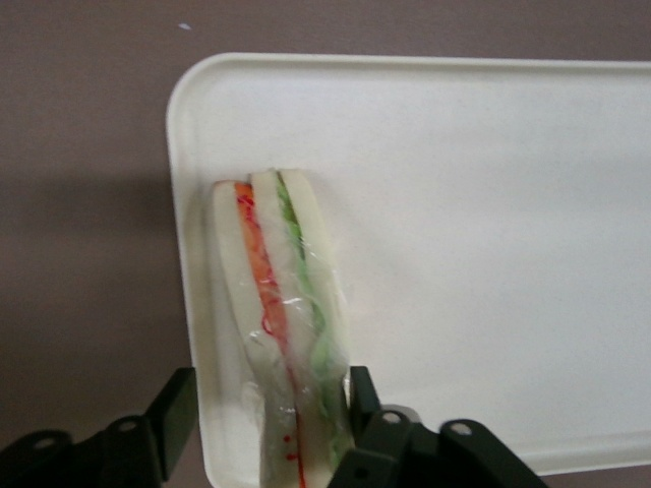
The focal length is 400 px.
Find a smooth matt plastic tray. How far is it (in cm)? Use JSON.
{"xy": [488, 203], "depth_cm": 22.8}
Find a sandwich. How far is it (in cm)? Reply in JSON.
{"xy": [287, 337], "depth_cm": 15.4}
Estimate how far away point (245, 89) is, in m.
0.197
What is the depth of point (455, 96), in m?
0.211
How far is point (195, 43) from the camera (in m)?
0.191
